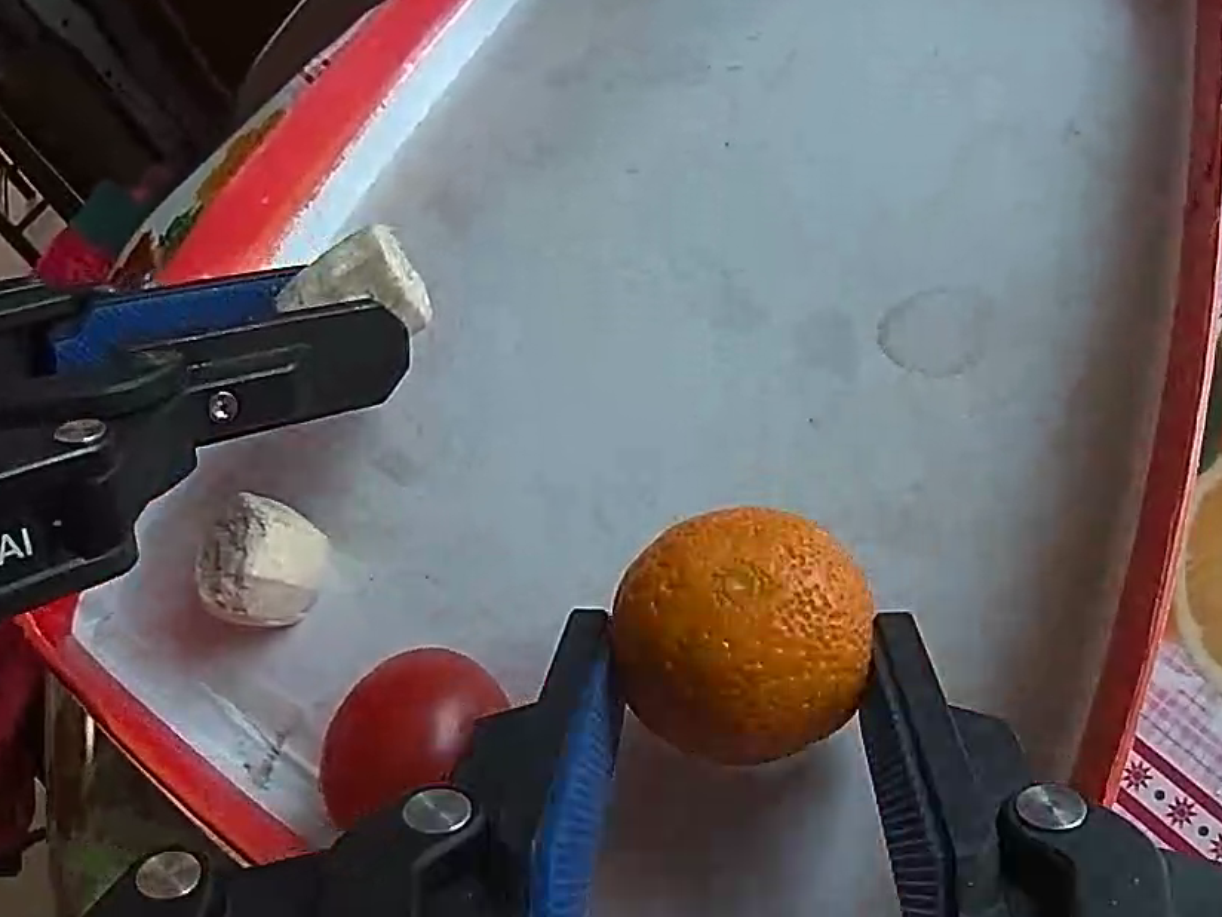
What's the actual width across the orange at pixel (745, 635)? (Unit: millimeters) Best guess: 32 mm.
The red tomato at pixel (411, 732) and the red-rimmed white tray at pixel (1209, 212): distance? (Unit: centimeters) It comes to 15 cm.
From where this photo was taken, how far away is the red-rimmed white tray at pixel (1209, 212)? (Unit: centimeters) About 14 cm.
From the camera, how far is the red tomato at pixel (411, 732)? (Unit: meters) Around 0.12 m.
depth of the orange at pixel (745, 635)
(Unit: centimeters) Close to 10 cm.
